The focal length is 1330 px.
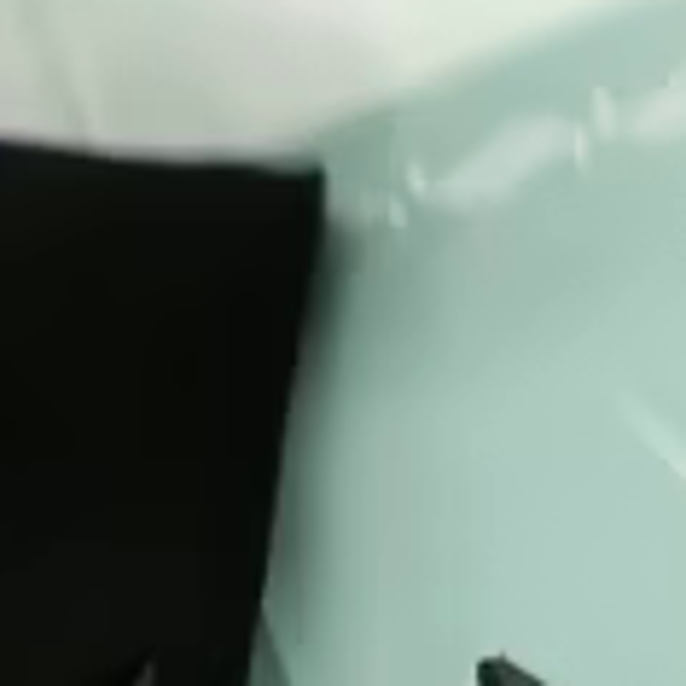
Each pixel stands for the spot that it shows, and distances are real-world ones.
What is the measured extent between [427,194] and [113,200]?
0.059 meters

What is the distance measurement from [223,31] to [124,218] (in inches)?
1.62

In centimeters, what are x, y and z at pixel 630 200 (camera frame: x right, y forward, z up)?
(4.8, 22.9, 2.4)

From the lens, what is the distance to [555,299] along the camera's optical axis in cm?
23.8

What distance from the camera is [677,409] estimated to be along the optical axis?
23.1 cm

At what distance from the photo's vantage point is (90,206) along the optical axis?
0.831ft

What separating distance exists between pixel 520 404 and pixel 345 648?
6.6cm

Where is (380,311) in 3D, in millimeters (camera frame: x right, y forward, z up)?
(7, 254, 6)

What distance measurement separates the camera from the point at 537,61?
0.234m

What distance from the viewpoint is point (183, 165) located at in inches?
10.00

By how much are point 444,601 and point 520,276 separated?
6.6cm

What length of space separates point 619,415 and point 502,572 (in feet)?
0.127

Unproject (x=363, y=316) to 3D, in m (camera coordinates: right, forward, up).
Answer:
(0.004, 0.256, 0.005)

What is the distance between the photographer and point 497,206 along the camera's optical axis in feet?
0.786

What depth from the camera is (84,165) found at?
0.839 ft

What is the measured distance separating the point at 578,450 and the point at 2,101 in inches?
5.62

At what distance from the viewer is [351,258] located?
25.5cm

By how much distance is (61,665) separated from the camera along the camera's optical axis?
0.251 meters
